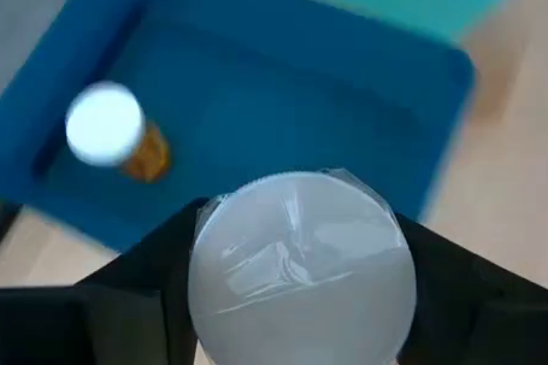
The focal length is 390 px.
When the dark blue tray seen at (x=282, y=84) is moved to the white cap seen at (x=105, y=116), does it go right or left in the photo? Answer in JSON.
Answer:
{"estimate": "left"}
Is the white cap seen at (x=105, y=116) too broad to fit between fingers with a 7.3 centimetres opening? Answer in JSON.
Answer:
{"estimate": false}
